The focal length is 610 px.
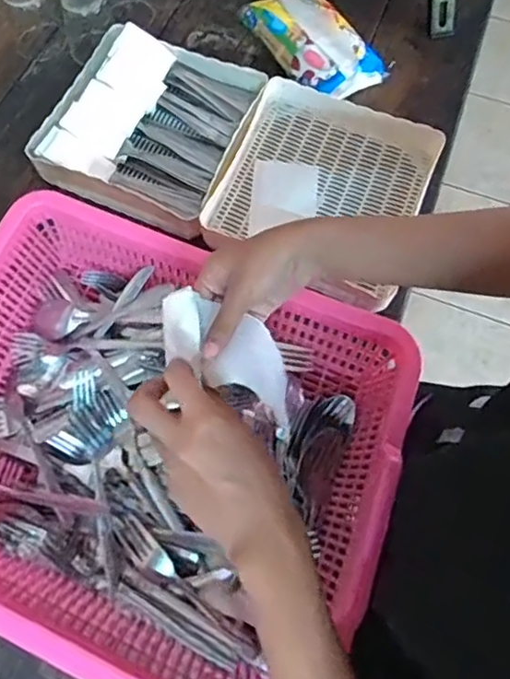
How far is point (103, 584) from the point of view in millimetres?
563

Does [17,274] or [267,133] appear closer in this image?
[17,274]

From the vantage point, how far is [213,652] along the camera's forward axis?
0.554 m

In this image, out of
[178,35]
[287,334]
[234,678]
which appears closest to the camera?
[234,678]

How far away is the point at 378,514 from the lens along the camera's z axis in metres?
0.493

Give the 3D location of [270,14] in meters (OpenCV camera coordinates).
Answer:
(0.020, -0.407, 0.695)

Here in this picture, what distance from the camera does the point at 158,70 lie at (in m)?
0.680

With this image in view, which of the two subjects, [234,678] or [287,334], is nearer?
[234,678]

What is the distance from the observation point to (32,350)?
615mm

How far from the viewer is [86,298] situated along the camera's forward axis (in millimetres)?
639

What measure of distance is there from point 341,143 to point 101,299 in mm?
328

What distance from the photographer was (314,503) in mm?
593

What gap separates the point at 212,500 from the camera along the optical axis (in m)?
0.409

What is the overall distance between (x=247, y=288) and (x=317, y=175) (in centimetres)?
29.6

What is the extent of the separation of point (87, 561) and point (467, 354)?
96.7 centimetres

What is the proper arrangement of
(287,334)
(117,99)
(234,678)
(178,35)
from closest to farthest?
1. (234,678)
2. (287,334)
3. (117,99)
4. (178,35)

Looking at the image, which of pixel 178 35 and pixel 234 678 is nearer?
pixel 234 678

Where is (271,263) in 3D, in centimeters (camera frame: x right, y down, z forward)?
(1.1, -5.9, 45.3)

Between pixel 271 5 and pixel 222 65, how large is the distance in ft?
0.377

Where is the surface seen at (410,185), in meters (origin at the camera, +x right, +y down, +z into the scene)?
(0.178, -0.180, 0.689)

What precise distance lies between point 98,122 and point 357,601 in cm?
51.5

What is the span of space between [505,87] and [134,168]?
1.224 m

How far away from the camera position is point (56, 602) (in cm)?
52.6
